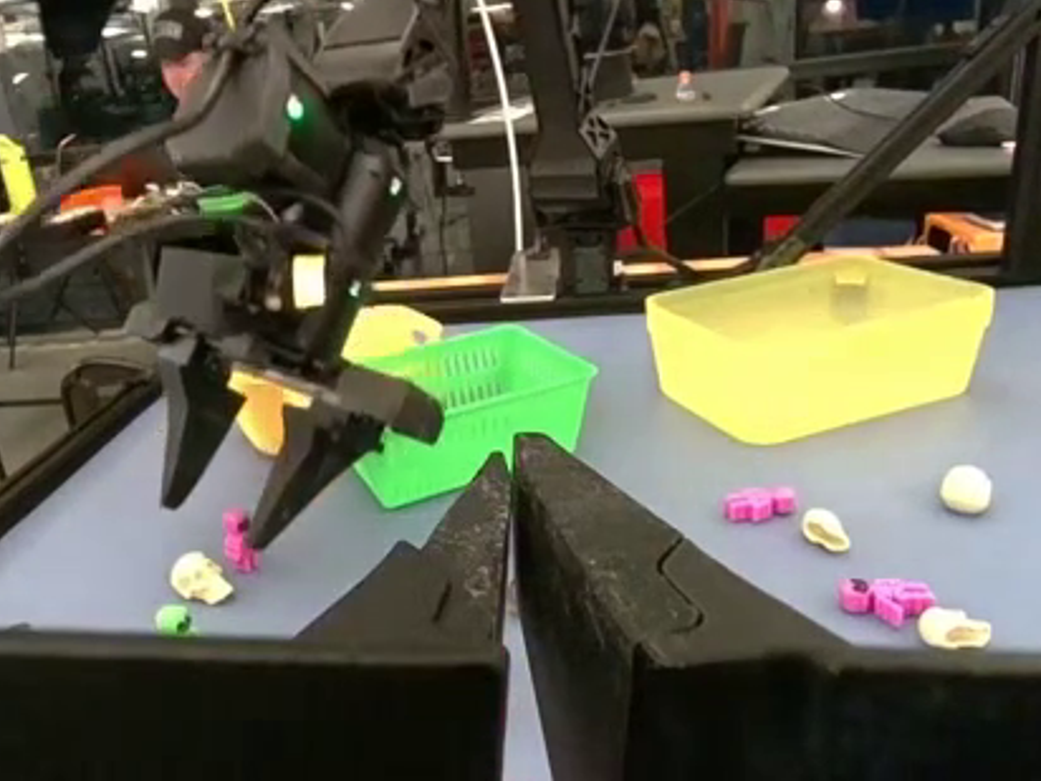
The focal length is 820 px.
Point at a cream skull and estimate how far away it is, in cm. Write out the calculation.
Pixel: (198, 582)
Opposite edges: (174, 563), (227, 598)
Apparent size = √((227 - 174)² + (598 - 563)²) = 64 px
Physical size ≈ 3.3 cm
Depth = focal length · physical size / apparent size = 820 · 3.3 / 64 = 42.3 cm
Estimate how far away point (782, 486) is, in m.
0.444
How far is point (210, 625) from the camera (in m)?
0.390
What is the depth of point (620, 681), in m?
0.062
